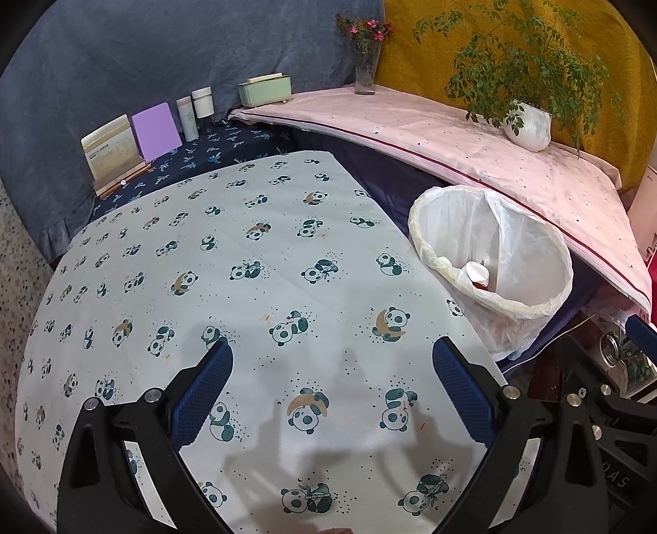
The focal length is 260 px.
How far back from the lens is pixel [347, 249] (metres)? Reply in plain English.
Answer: Estimated at 0.286 m.
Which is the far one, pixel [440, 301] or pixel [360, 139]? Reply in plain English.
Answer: Pixel [360, 139], by depth.
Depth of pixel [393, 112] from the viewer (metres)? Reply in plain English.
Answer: Around 0.670 m.
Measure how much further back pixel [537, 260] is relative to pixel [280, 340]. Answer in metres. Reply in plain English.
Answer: That's about 0.096 m.
